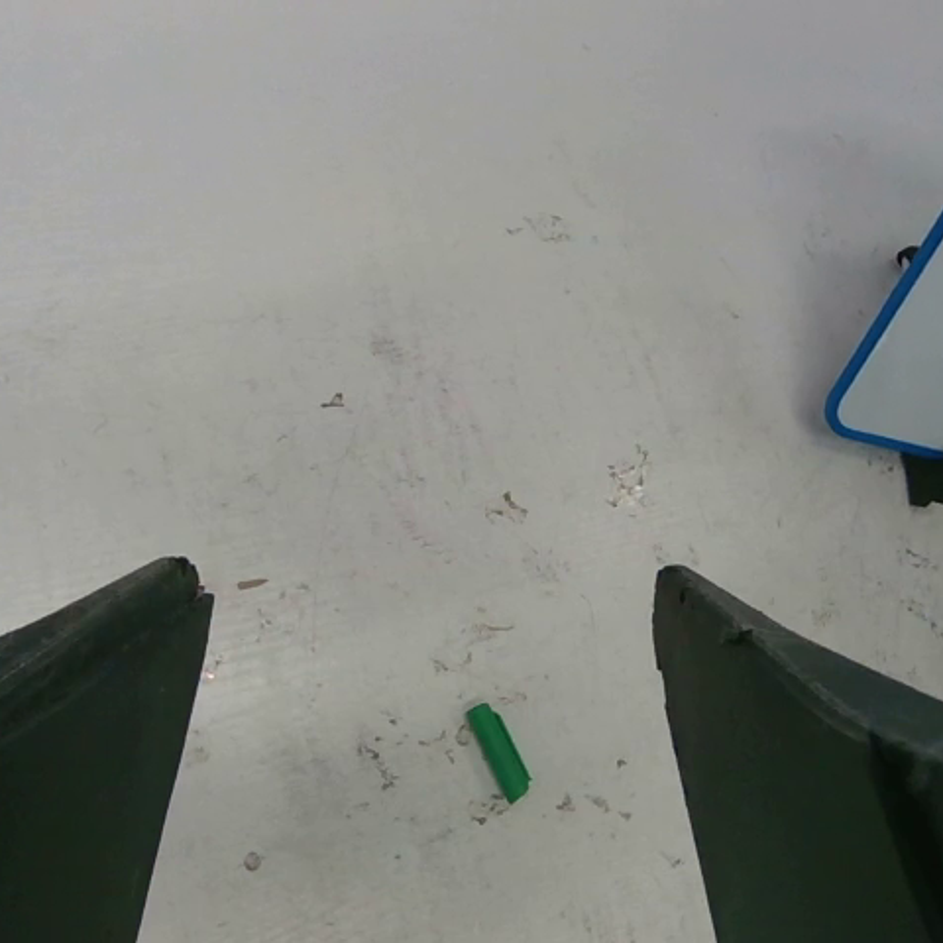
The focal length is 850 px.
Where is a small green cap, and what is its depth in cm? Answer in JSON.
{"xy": [498, 751], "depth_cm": 36.5}
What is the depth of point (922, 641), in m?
0.46
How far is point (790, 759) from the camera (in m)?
0.09
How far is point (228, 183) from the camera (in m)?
0.41
